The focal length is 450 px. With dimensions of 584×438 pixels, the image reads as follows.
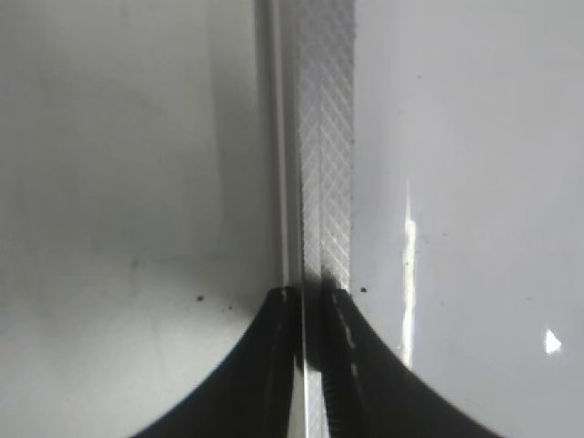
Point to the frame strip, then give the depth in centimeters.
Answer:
[324,137], 10.4 centimeters

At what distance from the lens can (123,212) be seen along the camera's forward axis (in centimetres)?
10.1

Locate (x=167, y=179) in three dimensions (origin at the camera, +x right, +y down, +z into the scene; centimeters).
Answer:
(-2.8, -0.6, 10.2)

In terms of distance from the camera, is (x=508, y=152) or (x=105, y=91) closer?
(x=105, y=91)

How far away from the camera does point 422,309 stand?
137 mm

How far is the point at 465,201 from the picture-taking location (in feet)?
0.428

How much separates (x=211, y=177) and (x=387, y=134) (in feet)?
0.153

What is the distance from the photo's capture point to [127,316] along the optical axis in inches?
4.28

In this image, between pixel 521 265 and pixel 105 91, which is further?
pixel 521 265

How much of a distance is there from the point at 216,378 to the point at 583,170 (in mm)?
128

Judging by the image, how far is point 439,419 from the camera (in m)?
0.066

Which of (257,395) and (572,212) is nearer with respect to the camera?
(257,395)

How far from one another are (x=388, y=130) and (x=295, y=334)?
58 millimetres

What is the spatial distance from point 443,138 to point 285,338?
0.225ft

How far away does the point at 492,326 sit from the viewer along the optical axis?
0.148 metres

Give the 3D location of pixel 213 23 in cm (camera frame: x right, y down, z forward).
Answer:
(-1.7, -3.9, 9.6)

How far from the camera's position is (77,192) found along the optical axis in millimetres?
97

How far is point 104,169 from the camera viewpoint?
0.097 meters
